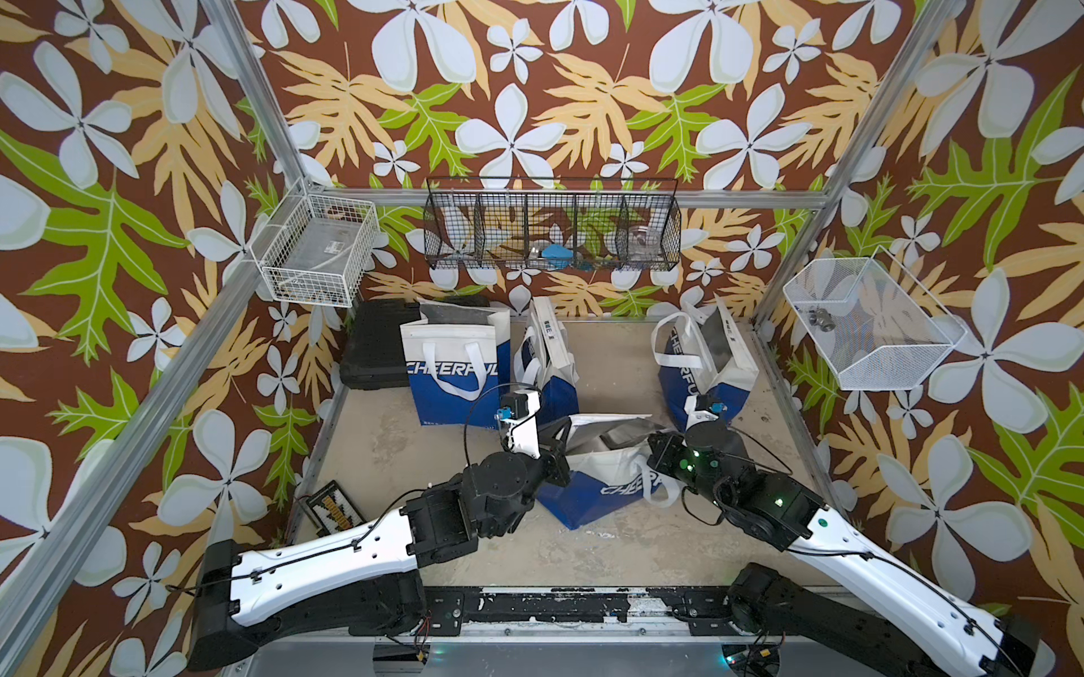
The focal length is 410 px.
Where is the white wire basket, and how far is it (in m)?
(317, 258), 0.858 m
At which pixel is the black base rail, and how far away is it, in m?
(446, 611), 0.757 m
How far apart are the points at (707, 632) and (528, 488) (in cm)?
48.4
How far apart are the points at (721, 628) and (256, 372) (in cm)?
98.7
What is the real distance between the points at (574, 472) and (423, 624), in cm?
38.6
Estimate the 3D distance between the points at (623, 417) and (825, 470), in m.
0.664
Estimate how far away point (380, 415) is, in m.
1.028
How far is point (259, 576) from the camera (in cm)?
42.8
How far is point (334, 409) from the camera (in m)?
1.096
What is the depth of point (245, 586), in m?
0.421
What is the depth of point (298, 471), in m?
0.949
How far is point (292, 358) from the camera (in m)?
0.919
